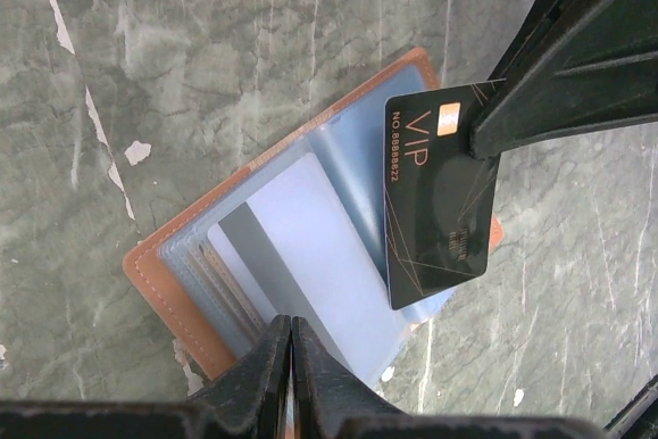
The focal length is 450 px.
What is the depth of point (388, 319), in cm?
18.3
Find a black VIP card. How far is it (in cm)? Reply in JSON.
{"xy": [439, 189], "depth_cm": 17.5}
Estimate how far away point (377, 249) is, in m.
0.182
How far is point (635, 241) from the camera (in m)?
0.323
